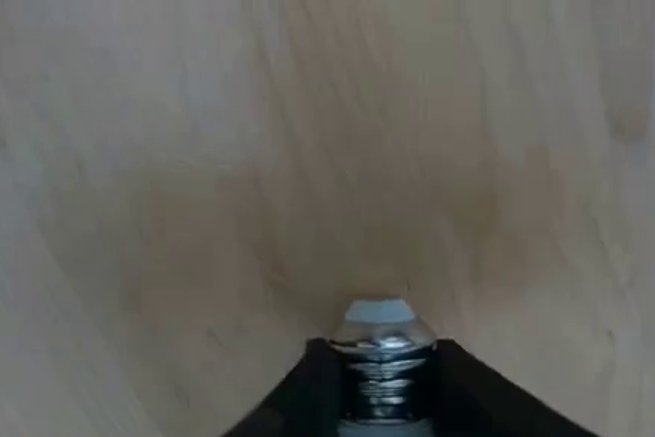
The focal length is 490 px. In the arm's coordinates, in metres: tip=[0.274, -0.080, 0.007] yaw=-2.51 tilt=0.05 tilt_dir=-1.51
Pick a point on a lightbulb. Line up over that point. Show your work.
Lightbulb: at (382, 353)
Where the gripper would land: (384, 353)
Error right in the image: about -0.001 m
Error up in the image: about 0.006 m
Image right, in the arm's axes = (cos(yaw), sin(yaw)) = (cos(-2.51), sin(-2.51)) = (-0.807, -0.590)
Image up, in the arm's axes = (-sin(yaw), cos(yaw)) = (0.590, -0.807)
Move = error right * image right + error up * image up = -0.001 * (-0.807, -0.590) + 0.006 * (0.590, -0.807) = (0.004, -0.004) m
Target = tip + move = (0.274, -0.080) + (0.004, -0.004) = (0.278, -0.084) m
Length of the move = sqrt(0.004^2 + (-0.004)^2) = 0.006 m
Lined up before moving (within 0.02 m)? 0.006 < 0.02, so yes
